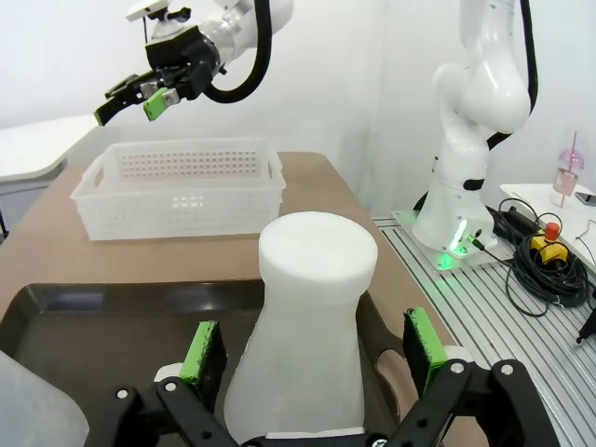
The distance between the lens and the spot at <61, 141> is 79.0 centimeters.
The distance between the lens and the spot at <323, 54> is 115.1 centimeters.
The distance between the lens and the spot at <144, 406> is 9.0 centimeters.
The distance between the lens and the spot at <279, 172> is 46.5 centimeters.
